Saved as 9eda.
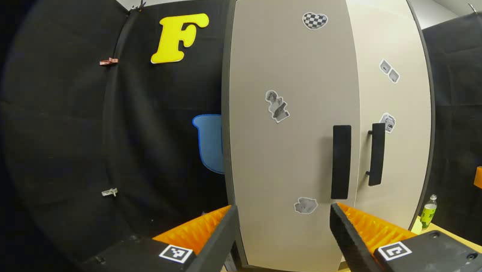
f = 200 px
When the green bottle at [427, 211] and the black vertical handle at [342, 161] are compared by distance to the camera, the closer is the black vertical handle.
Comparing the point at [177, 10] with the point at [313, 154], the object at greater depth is the point at [177, 10].
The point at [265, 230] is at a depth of 37 centimetres.
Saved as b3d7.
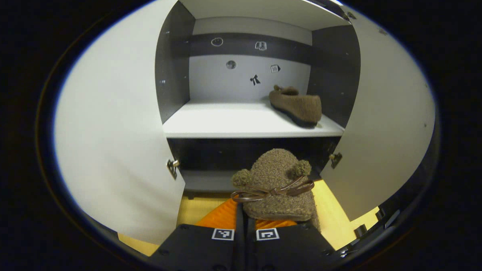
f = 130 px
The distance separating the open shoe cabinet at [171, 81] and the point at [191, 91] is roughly 18 centimetres.
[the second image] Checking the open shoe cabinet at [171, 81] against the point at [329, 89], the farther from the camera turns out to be the point at [329, 89].
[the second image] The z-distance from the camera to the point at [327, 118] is 37 centimetres.
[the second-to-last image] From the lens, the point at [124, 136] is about 83 centimetres away.
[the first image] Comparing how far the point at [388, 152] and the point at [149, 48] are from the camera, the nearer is the point at [388, 152].
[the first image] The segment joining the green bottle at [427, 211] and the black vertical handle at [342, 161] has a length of 63 centimetres.
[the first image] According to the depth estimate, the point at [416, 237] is 5 centimetres from the camera.
